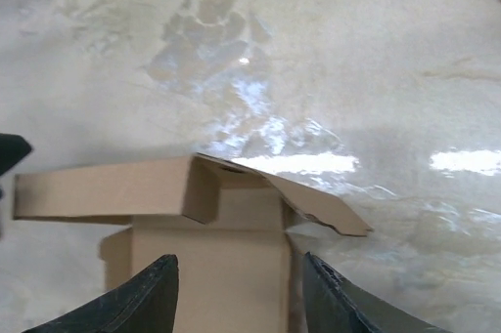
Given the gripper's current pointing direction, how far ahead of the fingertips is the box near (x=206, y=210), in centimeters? 1.8 centimeters
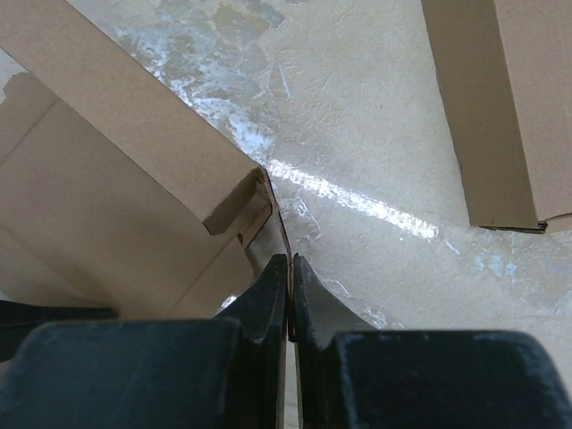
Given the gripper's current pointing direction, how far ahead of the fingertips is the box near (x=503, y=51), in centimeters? 7.3 centimeters
